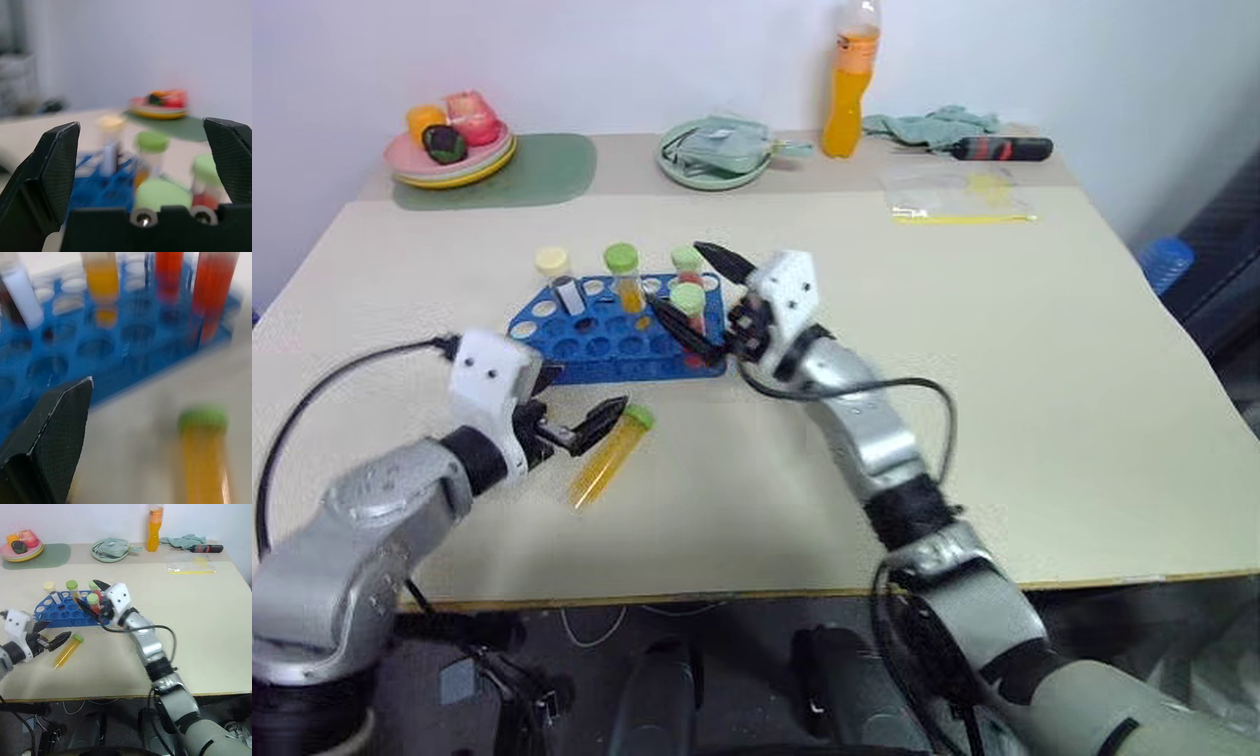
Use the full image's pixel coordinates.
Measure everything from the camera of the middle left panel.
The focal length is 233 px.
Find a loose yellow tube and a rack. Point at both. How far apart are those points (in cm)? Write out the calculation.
Loose yellow tube: pixel (204, 457), depth ≈ 14.2 cm
Rack: pixel (17, 392), depth ≈ 14.9 cm
Gap in the image plane ≈ 12.6 cm
Depth gap = 14.9 - 14.2 = 0.7 cm
Straight-line distance = √(gap in the image plane² + depth gap²) = √(12.6² + 0.7²) = 12.6 cm
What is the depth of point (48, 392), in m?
0.07
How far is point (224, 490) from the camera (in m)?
0.13
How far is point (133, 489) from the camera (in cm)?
14.8
